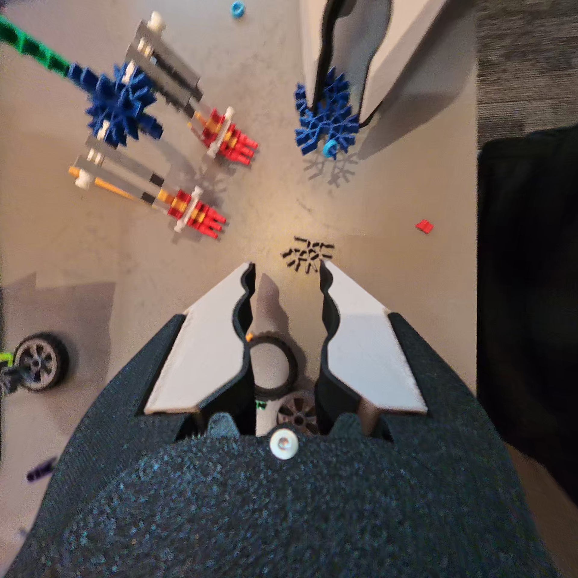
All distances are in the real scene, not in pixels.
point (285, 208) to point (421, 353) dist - 13.4 centimeters
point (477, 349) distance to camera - 23.0 centimeters
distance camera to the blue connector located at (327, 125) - 14.6 centimeters
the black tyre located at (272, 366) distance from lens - 17.4 centimeters
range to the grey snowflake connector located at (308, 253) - 17.2 centimeters
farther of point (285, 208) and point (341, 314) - Point (285, 208)
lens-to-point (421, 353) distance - 7.7 centimeters
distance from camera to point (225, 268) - 18.0 centimeters
